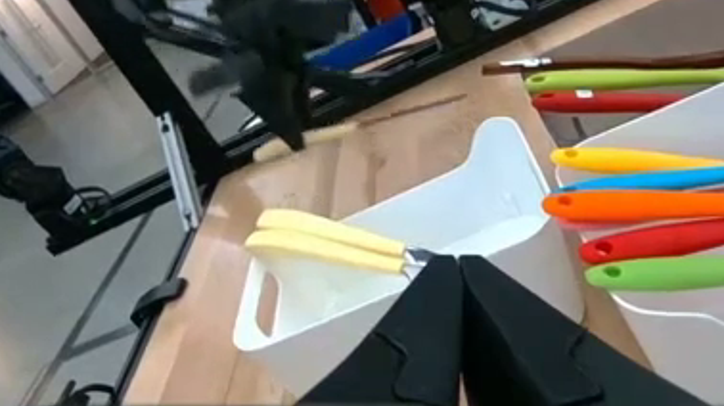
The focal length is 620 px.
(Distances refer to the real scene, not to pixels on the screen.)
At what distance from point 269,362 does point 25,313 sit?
301.9 centimetres

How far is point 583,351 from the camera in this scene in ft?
0.226

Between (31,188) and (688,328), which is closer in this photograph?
(688,328)

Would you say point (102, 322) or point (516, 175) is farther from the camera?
point (102, 322)

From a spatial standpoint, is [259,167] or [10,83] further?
[10,83]

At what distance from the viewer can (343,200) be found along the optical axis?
610 mm

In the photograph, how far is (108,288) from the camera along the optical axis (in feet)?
8.995

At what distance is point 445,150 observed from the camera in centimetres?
58.8

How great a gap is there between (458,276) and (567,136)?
0.327m

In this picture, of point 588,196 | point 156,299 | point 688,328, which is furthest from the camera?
point 156,299

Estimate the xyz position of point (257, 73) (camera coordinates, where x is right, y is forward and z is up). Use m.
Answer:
(-0.082, 0.491, 0.103)

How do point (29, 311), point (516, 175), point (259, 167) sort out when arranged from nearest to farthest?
1. point (516, 175)
2. point (259, 167)
3. point (29, 311)

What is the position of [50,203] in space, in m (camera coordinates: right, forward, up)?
(-0.419, 0.859, 0.000)

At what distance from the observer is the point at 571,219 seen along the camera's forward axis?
0.278m

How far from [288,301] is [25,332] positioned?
2.764 m

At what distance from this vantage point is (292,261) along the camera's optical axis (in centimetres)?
43.2

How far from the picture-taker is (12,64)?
477.5 centimetres

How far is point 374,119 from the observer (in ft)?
2.380

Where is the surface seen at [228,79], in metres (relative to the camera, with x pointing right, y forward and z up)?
(-0.101, 0.477, 0.095)

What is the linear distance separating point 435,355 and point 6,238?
14.926ft

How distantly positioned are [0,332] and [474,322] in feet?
10.864

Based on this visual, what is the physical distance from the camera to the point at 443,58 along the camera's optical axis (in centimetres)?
73.3
